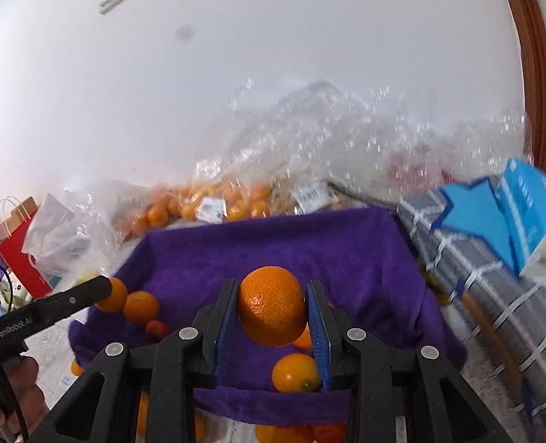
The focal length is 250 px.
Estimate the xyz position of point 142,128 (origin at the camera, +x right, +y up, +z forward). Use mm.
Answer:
(-270, 195, 437)

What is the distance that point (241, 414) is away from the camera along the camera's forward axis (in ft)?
0.43

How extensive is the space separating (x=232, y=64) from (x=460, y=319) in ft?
1.52

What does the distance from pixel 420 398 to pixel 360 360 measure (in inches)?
0.95

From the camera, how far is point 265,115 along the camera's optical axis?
38.0 centimetres

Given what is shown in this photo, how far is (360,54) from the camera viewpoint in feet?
1.02

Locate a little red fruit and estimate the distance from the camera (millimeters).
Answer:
(156, 329), 202 millimeters

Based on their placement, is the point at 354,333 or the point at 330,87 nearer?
the point at 354,333

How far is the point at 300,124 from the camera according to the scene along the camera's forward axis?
14.36 inches

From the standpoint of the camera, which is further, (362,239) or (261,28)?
(261,28)

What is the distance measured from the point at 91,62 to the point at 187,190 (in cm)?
40.6

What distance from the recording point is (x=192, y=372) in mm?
64

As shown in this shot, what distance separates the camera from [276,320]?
100 millimetres

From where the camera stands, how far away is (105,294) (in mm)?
156

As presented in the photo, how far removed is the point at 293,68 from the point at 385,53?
15.5cm

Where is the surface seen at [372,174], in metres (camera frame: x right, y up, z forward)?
(0.139, 0.066, 0.322)

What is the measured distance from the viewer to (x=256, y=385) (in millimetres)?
161

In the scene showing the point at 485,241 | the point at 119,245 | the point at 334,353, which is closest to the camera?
the point at 334,353
